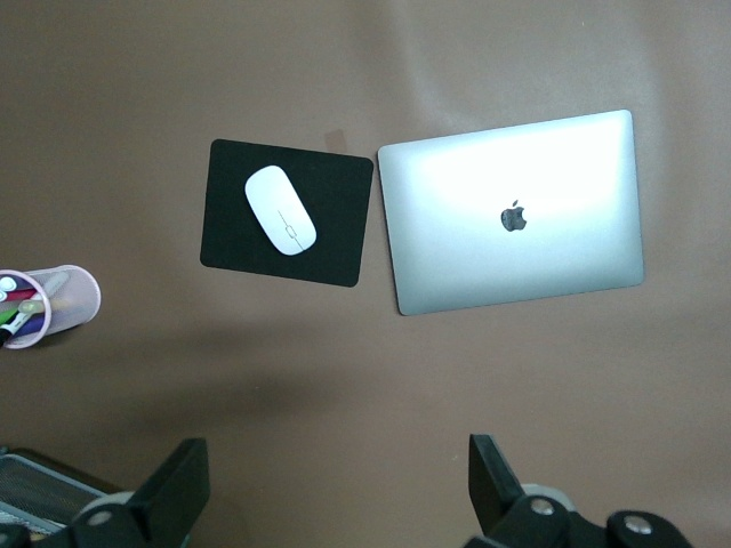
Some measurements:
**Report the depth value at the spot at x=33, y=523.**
~22.5 in.

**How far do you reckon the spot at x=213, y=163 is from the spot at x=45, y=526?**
~20.4 in.

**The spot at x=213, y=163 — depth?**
~21.8 in.

